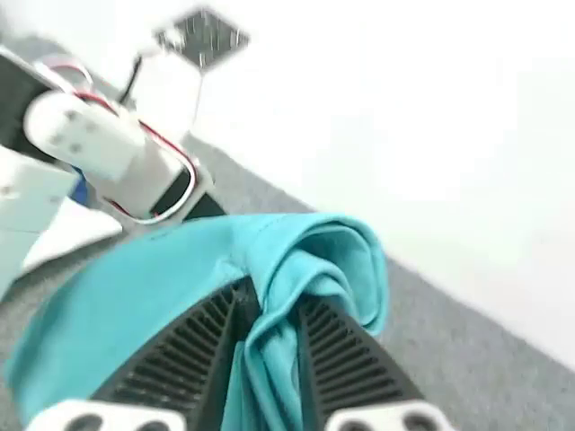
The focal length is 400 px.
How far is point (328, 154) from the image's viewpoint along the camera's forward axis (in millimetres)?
509

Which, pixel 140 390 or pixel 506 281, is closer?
pixel 140 390

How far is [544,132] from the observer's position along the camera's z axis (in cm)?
37.4

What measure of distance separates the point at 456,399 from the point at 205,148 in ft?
1.412

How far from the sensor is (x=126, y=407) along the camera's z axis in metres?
0.074

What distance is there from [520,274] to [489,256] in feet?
0.128

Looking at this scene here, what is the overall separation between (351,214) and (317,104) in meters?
0.153

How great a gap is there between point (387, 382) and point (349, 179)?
43.7 cm

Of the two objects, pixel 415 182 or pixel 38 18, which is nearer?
pixel 415 182

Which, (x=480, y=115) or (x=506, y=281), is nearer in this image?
(x=480, y=115)

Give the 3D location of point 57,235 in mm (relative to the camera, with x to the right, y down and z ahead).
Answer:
(-242, 20, 414)

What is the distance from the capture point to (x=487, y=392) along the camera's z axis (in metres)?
0.429

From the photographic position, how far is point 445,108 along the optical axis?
0.407 meters

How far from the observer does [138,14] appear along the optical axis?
53.3cm

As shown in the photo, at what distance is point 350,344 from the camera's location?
99 mm

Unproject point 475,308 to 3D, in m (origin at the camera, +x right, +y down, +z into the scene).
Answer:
(0.221, 0.114, 0.501)

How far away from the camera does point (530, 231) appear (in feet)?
1.425

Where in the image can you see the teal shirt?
(305, 260)
